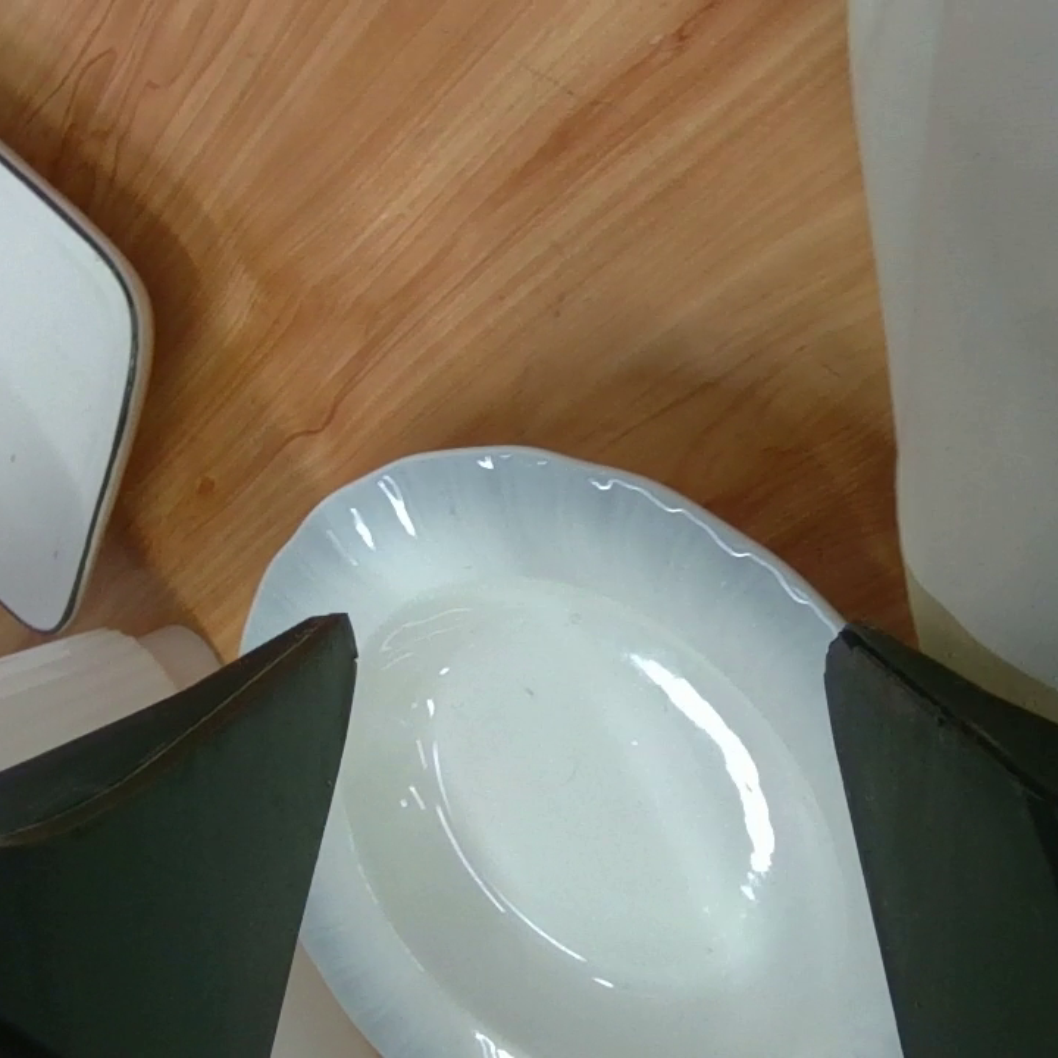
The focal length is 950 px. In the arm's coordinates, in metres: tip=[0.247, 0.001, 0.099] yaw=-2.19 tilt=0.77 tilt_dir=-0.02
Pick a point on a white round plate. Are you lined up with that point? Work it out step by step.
White round plate: pixel (585, 898)
Spot straight below the gripper: (701, 555)
Error right in the picture ≈ -0.049 m
Error up in the picture ≈ -0.119 m
Picture right, in the arm's axes = (cos(yaw), sin(yaw)) = (cos(-2.19), sin(-2.19)) = (-0.580, -0.814)
Picture up, in the arm's axes = (-sin(yaw), cos(yaw)) = (0.814, -0.580)
Move = error right · picture right + error up · picture up = -0.049 · (-0.580, -0.814) + (-0.119) · (0.814, -0.580) = (-0.068, 0.109) m
New position = tip + move = (0.247, 0.001) + (-0.068, 0.109) = (0.179, 0.110) m
Length of the move = √((-0.068)² + 0.109²) = 0.128 m
Lined up (within 0.02 m)? 0.128 ≥ 0.02, so no
